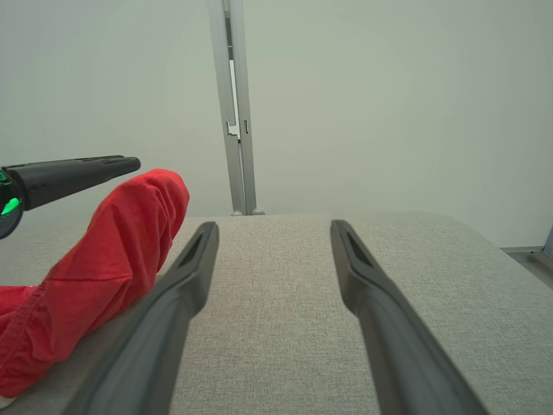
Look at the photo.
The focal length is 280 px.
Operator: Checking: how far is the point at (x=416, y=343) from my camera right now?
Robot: 64 millimeters
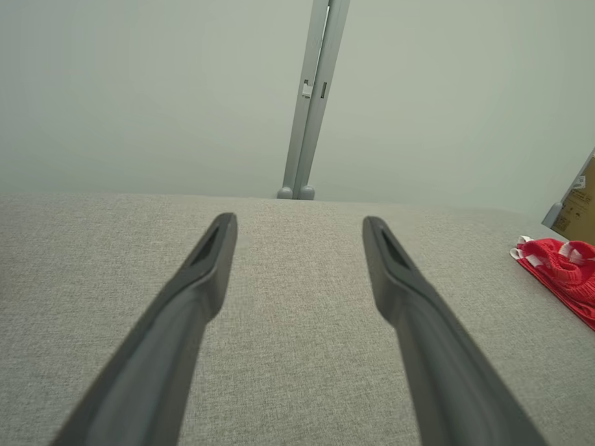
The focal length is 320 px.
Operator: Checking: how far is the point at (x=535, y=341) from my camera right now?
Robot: 328 millimeters
